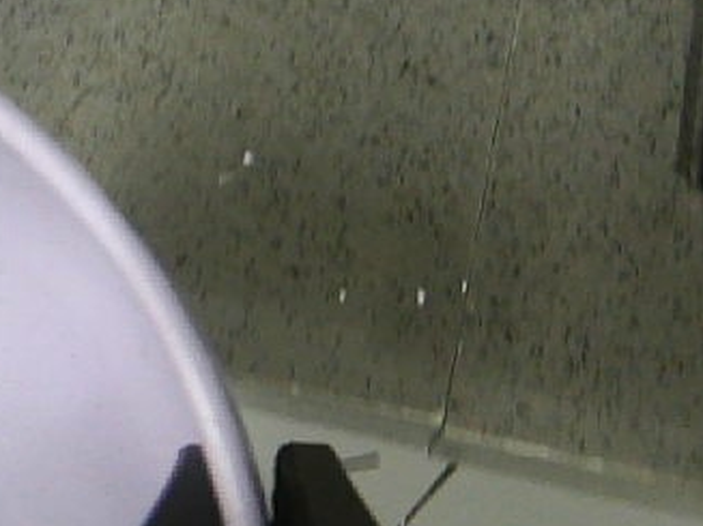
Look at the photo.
[request] Please tell me whether the point at (76, 346) or the point at (338, 52) is farther from the camera.
[reply] point at (338, 52)
[request] Estimate how far from the lens the point at (125, 59) is. I need it in cm.
[reply] 34
[request] Could you estimate how far the point at (261, 121) is from the camera? I need it in cm.
[reply] 33
[request] Report the depth value at the point at (33, 441). I need it in cm.
[reply] 15
[request] distance camera the point at (392, 196)
I need it in cm.
[reply] 33
[request] Checking: how far is the point at (689, 16) from my camera right now? I need it in cm.
[reply] 34
